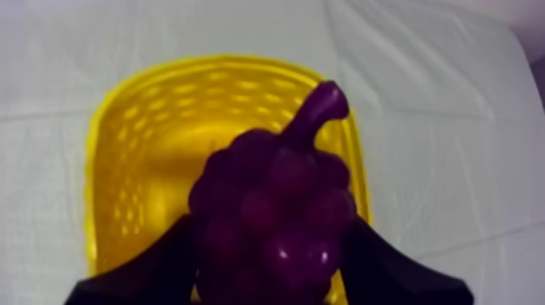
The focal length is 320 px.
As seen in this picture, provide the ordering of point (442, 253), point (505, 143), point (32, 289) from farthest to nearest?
point (505, 143)
point (442, 253)
point (32, 289)

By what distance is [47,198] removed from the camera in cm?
23.9

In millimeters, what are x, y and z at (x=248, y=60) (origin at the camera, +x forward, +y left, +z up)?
(213, 23, 65)

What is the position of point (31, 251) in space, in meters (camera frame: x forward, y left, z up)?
(0.223, 0.242, -0.094)

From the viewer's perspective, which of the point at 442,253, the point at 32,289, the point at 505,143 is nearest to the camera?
the point at 32,289

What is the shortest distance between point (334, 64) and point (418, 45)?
0.460 feet

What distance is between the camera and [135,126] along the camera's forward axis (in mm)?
224

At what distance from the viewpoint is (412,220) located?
321 millimetres

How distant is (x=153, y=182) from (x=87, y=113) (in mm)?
102

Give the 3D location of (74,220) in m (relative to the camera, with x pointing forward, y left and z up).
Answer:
(0.242, 0.193, -0.062)

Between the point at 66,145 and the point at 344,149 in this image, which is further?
the point at 66,145

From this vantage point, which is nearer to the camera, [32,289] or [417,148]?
[32,289]

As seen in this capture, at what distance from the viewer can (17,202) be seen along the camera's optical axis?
0.229 m

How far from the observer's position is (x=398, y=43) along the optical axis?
0.374 metres

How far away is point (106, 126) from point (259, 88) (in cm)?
12.1

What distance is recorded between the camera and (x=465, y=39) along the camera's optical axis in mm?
415

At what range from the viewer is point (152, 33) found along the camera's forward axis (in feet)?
0.987

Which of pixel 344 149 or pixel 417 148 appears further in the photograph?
pixel 417 148

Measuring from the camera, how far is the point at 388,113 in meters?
0.343

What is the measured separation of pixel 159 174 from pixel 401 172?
0.249 metres

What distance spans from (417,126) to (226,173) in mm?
305

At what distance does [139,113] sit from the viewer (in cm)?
21.8

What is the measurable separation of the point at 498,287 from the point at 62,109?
1.893ft
